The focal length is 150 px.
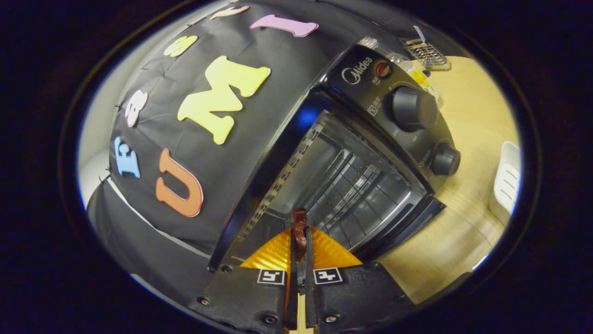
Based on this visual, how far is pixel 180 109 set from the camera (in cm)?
40.9

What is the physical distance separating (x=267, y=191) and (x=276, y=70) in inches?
19.81

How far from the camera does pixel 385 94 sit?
0.074m

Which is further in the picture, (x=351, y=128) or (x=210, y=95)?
(x=210, y=95)

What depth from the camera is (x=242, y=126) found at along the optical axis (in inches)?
18.10

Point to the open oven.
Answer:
[352,185]

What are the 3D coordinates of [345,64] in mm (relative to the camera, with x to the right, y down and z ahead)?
(30, -74, 65)

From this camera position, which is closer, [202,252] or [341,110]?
[341,110]

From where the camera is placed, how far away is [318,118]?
89mm

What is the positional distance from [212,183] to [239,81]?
1.447ft

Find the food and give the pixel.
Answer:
[299,222]

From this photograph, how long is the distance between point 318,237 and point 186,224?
0.708m

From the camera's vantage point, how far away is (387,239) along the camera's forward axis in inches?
5.45

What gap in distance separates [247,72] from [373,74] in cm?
51.5

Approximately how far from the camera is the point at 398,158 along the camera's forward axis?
0.330 feet

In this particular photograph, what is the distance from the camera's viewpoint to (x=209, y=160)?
1.573 feet

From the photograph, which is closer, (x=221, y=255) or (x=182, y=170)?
(x=221, y=255)

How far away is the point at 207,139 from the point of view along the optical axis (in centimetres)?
46.0

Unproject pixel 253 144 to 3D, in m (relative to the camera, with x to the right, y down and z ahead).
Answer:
(-0.148, -0.097, 0.478)
